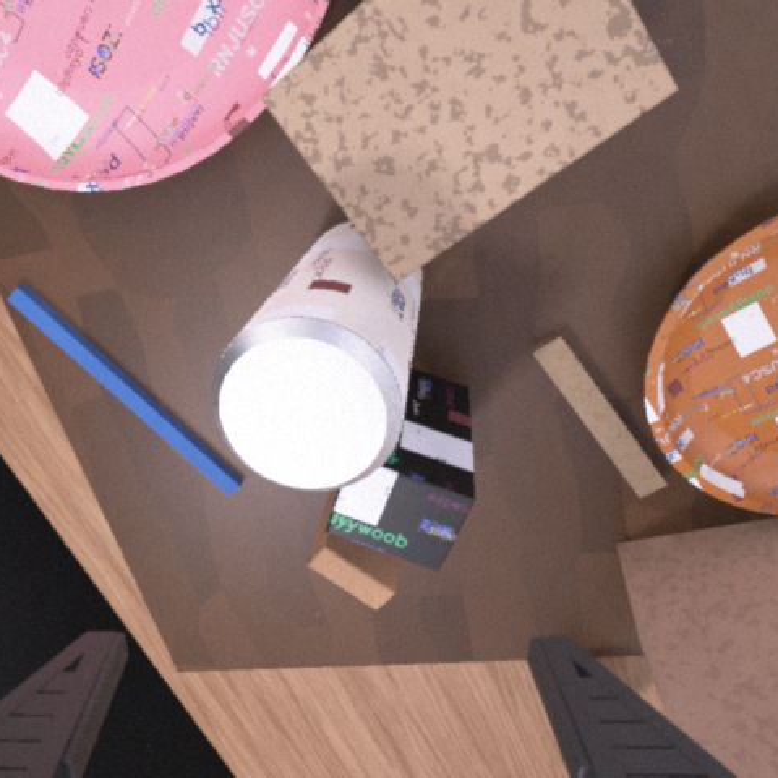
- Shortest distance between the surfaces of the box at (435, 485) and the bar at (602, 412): 0.03 metres
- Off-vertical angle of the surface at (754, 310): 90 deg
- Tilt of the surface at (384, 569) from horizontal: 90 deg
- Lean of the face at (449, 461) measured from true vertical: 0 deg
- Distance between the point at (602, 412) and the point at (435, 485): 0.11 metres
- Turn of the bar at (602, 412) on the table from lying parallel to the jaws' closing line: 50 deg
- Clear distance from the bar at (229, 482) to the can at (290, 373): 0.10 metres
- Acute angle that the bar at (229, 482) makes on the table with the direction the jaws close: 44 deg
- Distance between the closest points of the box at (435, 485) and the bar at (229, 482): 0.08 metres
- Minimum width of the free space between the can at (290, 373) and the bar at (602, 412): 0.06 metres
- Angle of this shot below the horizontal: 64 deg
